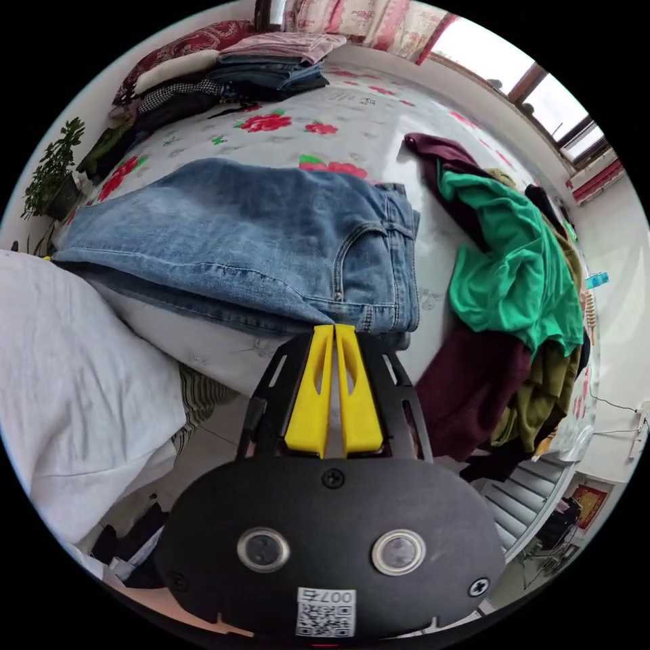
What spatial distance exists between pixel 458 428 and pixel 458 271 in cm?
32.9

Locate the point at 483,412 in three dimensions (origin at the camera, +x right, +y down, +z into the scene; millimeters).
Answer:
(302, 153, 273)

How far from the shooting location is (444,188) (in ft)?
1.204

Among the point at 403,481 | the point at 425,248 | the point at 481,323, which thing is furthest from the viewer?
the point at 425,248

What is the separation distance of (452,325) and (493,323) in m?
0.099

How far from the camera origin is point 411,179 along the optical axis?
0.410 metres

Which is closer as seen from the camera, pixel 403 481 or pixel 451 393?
pixel 403 481

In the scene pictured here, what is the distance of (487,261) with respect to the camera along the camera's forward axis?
35.3 centimetres

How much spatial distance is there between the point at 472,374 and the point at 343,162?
0.599 m

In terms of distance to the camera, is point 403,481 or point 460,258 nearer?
point 403,481

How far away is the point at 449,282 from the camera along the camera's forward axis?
0.367 meters

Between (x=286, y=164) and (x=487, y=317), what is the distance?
22.88 inches

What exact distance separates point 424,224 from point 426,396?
1.276 ft

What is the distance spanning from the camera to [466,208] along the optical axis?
0.365 meters

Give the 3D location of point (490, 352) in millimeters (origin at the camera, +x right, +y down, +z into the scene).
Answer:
(315, 38, 283)

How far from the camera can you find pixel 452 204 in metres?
0.384

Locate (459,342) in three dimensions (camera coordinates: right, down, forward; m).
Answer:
(0.252, 0.019, 0.310)

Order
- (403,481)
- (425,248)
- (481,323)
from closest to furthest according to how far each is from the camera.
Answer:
1. (403,481)
2. (481,323)
3. (425,248)

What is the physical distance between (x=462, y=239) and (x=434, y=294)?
21.5cm

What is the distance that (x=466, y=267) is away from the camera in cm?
35.7

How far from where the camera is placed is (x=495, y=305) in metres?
0.248

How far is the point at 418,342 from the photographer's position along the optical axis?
0.340 metres

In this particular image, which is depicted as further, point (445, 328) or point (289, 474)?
point (445, 328)
